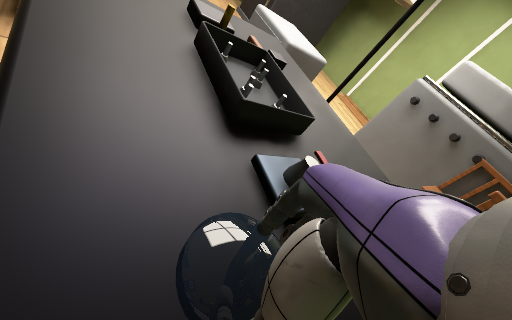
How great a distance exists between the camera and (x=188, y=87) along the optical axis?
0.46 meters

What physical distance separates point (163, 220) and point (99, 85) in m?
0.23

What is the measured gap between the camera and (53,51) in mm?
334

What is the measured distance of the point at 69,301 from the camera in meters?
0.18

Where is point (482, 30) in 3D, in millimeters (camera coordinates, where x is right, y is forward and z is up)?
(3195, 3341, 1827)

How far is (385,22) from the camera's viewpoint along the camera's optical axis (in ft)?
14.32

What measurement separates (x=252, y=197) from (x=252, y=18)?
9.202 ft

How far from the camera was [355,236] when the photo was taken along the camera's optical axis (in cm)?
6.9

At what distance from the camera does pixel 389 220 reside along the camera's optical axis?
2.52 inches

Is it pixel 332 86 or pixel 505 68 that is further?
pixel 332 86

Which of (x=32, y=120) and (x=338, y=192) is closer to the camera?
(x=338, y=192)

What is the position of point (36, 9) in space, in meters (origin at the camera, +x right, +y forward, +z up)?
(-0.344, 0.371, 0.236)

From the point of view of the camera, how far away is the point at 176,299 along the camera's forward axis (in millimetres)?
221

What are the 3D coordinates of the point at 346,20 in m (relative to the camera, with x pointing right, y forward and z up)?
(1.902, 4.977, 2.932)

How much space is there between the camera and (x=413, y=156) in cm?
253.9

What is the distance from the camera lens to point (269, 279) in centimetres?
9.3

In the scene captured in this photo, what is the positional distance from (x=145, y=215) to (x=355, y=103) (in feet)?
16.67

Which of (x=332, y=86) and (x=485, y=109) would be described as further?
(x=332, y=86)

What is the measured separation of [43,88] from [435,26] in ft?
16.72

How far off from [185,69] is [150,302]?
1.427 feet

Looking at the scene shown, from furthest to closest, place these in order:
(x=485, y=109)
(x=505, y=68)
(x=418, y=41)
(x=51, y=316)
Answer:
1. (x=418, y=41)
2. (x=505, y=68)
3. (x=485, y=109)
4. (x=51, y=316)

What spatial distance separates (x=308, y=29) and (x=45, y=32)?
477.3 centimetres

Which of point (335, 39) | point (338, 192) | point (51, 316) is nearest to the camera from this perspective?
point (338, 192)
